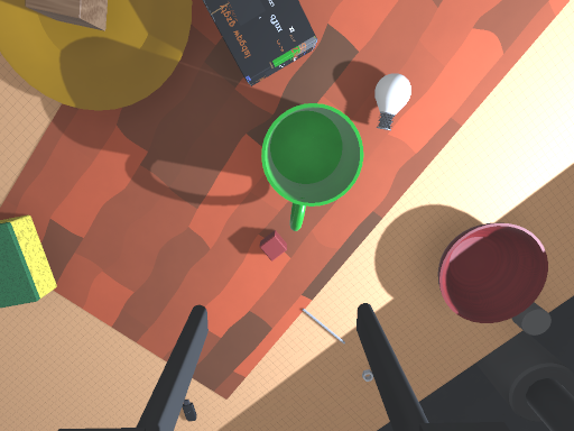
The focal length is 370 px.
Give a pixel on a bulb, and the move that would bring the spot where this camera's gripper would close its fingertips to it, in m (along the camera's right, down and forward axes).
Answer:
[391,98], offset (0.108, -0.150, 0.262)

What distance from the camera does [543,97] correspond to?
40.7 centimetres

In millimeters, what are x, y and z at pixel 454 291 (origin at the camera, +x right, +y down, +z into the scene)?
(204, 92, 448)

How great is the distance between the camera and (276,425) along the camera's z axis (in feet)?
1.689

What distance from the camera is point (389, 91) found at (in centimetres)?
37.1

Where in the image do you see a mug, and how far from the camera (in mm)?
(312, 157), 418 mm

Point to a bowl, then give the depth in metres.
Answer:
(492,272), 0.454 metres

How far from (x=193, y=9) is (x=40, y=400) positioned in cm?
53.8

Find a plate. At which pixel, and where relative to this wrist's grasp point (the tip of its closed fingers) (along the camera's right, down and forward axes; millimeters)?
[95,54], offset (-202, -202, 280)

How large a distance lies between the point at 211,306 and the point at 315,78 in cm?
30.3

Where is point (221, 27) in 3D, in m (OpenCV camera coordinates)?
(-0.061, -0.174, 0.341)

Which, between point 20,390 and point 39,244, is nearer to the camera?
point 39,244

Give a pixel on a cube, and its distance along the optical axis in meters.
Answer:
(272, 245), 0.424 meters

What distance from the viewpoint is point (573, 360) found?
0.566m

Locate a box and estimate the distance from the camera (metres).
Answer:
(262, 34), 0.343 metres

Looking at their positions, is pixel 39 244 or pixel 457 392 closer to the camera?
pixel 39 244

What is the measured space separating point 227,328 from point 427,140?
0.336 metres

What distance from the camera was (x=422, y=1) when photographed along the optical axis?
0.383 meters

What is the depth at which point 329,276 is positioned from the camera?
45.9 centimetres

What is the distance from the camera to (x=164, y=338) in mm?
480

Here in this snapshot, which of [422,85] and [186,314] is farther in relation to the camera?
[186,314]

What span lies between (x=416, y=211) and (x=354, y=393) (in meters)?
0.262

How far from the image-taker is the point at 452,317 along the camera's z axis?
47.4 centimetres
